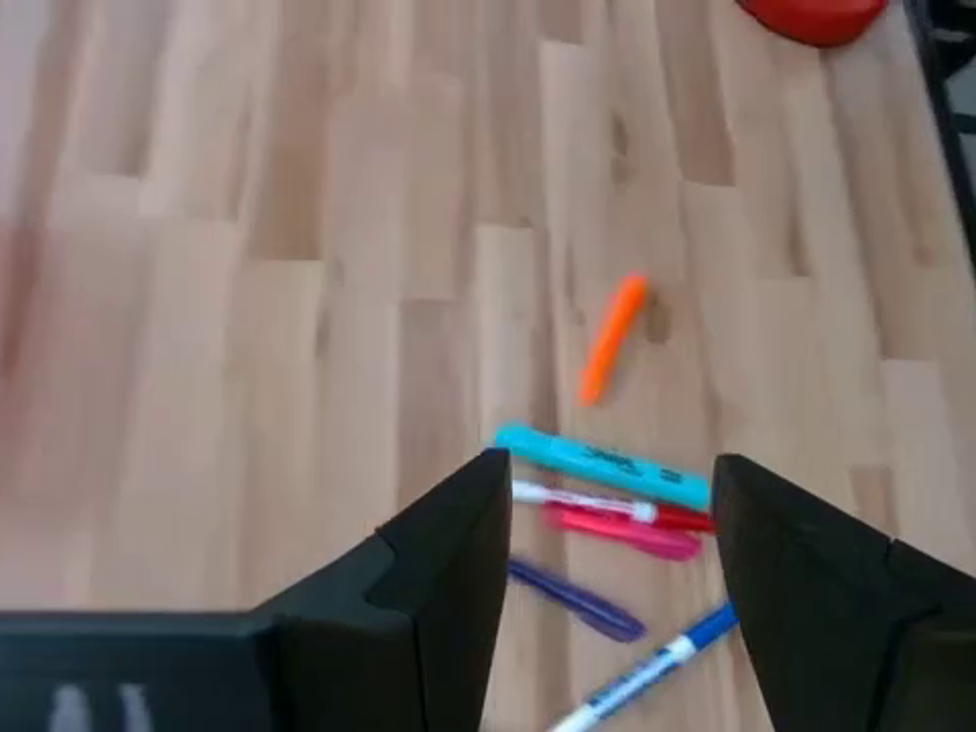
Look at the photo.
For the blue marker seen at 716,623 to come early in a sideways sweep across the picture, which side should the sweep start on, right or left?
right
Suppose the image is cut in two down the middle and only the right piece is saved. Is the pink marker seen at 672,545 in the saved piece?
yes
